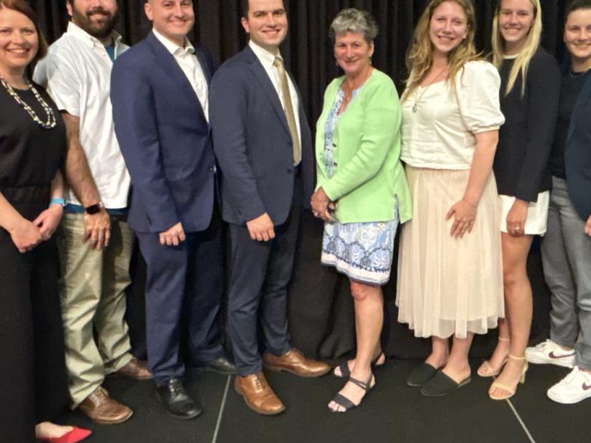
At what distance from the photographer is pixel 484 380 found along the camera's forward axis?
247 cm

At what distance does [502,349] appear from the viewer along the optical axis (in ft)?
8.11

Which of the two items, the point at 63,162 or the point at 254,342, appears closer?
the point at 63,162

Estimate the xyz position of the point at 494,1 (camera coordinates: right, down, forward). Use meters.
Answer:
(1.10, -1.21, 2.87)

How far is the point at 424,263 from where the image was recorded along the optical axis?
2221mm

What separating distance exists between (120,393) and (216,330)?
456 millimetres

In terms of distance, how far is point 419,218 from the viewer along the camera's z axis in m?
2.18

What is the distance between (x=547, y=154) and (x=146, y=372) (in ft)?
6.39

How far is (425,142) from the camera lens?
2088 mm

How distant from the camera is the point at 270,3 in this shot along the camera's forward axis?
2027mm

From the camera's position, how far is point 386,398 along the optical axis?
240 centimetres

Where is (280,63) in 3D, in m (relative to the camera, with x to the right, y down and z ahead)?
(-0.05, -0.63, 2.17)

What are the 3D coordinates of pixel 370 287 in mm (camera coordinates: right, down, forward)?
(307, 255, 2255)

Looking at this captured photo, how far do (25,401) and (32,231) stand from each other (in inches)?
21.4

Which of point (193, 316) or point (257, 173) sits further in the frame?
point (193, 316)

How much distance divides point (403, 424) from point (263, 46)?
1.54 meters

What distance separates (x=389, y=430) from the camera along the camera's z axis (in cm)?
220

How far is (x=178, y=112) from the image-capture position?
2.06 metres

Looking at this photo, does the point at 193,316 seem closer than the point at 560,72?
No

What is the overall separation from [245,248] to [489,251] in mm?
957

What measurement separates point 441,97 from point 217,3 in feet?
4.69
